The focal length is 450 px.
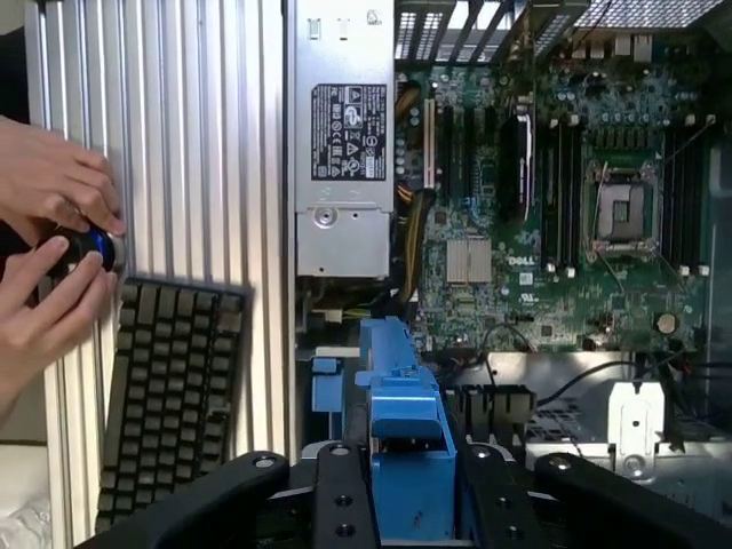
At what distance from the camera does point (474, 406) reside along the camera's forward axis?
1.276 feet

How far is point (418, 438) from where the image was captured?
12.1cm

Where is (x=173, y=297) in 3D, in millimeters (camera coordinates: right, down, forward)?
(-191, 18, 446)

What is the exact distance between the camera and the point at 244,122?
0.47 m

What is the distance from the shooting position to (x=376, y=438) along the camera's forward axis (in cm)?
12.3

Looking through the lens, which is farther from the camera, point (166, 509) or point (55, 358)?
point (55, 358)

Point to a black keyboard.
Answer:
(170,388)

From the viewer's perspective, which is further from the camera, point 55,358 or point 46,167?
point 55,358

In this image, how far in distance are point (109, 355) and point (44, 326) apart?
0.08 meters

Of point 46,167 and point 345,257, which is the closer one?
point 345,257

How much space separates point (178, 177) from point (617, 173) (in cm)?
45.3

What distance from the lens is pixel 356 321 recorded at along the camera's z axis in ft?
1.27

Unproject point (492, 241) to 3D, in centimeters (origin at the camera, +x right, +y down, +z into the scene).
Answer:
(12.9, -3.8, 45.6)

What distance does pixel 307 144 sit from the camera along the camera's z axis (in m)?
0.30

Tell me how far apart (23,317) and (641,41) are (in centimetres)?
63.2

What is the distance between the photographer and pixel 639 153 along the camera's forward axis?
451 millimetres

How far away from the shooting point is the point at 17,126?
1.445ft

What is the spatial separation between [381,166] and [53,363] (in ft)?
1.31
